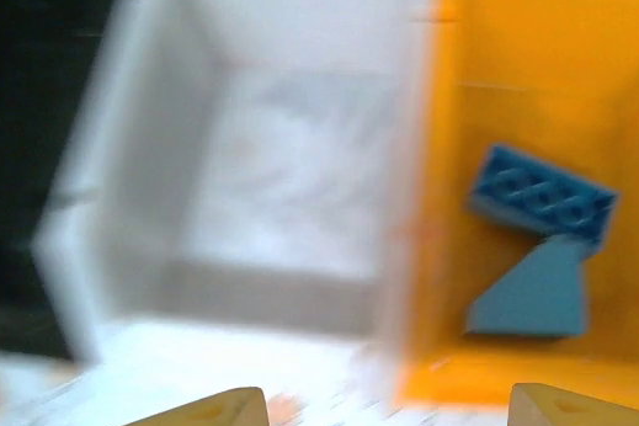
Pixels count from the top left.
Operator: After the wrist spins the camera 180 degrees about its viewing axis, where does the blue brick seen at [520, 191] appear, right or left?
Robot: Left
Operator: If the shiny orange-yellow bin seen at [602, 72] swapped spots with whatever lies at the centre of the frame, would the shiny orange-yellow bin seen at [602, 72] head right or left?
Robot: Left
